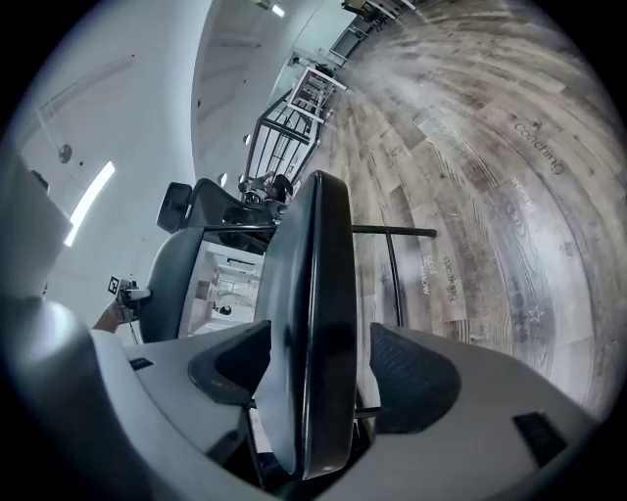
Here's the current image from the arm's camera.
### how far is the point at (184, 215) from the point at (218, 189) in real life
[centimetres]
Roughly 31.5cm.

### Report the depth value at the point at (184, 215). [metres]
Its depth is about 0.775m.

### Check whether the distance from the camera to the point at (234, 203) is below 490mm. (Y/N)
N.

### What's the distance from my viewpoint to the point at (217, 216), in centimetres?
Roughly 98.5cm from the viewpoint.

